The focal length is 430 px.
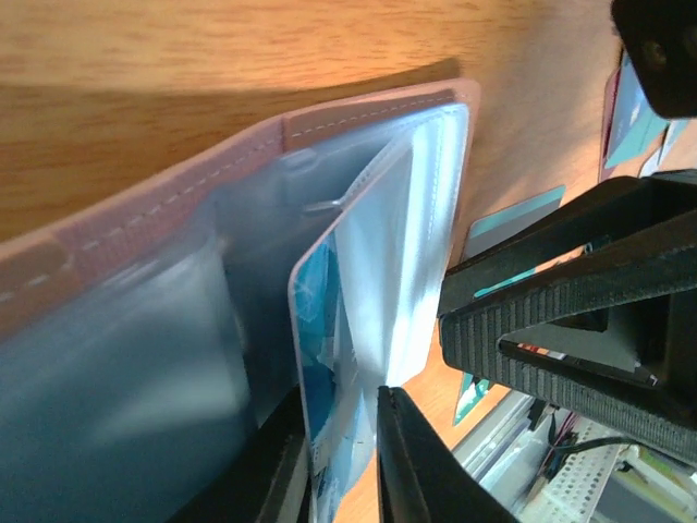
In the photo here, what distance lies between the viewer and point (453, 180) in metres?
0.114

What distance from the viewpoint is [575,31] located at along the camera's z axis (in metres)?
0.143

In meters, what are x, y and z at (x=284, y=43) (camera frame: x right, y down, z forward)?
(-0.010, -0.037, 0.072)

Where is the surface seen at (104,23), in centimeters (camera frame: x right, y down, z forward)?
(-3.1, -3.0, 5.4)

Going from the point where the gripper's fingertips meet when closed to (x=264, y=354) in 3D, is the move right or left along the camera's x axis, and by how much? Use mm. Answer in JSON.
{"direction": "left", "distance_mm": 18}

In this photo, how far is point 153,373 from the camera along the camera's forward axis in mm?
71

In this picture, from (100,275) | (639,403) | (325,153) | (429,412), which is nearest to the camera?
(100,275)

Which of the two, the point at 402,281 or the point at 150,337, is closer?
the point at 150,337

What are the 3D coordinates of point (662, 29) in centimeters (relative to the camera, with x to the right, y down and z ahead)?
(8.7, -6.3, 11.6)

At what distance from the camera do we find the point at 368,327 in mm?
109

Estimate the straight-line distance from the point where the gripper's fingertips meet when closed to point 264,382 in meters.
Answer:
0.020

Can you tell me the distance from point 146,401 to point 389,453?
4.3cm

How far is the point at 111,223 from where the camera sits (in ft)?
0.208

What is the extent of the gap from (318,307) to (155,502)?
0.048m

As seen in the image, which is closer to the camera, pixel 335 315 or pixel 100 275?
pixel 100 275

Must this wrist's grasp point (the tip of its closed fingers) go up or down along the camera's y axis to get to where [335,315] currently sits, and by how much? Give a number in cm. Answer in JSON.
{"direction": "up", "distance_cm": 2.1}

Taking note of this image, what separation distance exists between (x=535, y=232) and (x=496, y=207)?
0.025 m

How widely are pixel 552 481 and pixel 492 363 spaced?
83.0 cm

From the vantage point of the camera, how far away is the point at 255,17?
6.7 cm

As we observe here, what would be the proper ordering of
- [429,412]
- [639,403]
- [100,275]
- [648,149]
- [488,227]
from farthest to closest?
[648,149], [429,412], [488,227], [639,403], [100,275]

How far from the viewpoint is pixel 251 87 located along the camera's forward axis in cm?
7.1

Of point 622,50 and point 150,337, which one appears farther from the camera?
point 622,50

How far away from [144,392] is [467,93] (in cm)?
10.5

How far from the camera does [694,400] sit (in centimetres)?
10.4

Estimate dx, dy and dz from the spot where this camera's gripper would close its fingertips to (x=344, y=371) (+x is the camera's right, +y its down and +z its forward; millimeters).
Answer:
(-1, -6, 8)

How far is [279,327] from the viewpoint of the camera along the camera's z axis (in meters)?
0.093

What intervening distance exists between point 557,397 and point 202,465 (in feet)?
0.292
